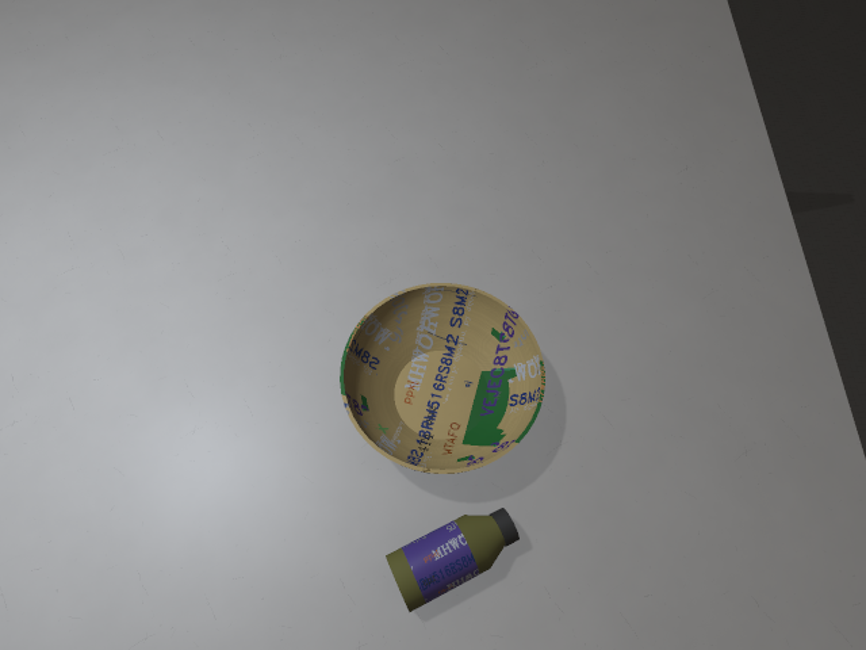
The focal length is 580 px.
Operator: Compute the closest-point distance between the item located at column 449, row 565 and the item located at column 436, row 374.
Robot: 3.8 cm
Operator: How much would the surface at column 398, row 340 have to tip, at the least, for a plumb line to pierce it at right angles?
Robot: 46 degrees
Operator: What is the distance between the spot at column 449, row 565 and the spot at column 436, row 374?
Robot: 19.0 cm
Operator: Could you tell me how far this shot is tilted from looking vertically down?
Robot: 27 degrees
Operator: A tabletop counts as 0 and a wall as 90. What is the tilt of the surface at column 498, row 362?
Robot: 45 degrees
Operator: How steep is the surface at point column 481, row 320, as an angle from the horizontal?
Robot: 54 degrees
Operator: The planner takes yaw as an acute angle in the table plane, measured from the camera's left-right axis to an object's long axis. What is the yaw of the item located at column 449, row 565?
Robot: 26 degrees
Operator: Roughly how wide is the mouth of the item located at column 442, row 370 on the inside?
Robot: 18.1 cm
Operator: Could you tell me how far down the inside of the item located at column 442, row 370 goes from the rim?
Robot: 5.9 cm
